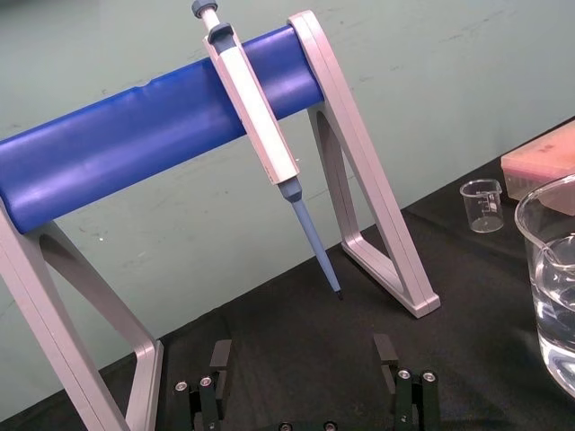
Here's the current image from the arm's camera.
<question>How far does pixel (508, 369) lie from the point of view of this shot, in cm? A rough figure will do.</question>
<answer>around 23 centimetres</answer>
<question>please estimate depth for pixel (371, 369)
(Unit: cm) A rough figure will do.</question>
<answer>around 27 centimetres</answer>
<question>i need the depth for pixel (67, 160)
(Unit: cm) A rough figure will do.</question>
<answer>around 27 centimetres</answer>
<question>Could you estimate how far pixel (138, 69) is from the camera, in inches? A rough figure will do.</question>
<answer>around 22 inches</answer>
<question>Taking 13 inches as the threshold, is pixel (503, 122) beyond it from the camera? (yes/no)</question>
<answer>yes</answer>
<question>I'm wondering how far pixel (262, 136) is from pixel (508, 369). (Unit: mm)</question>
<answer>around 224 millimetres</answer>
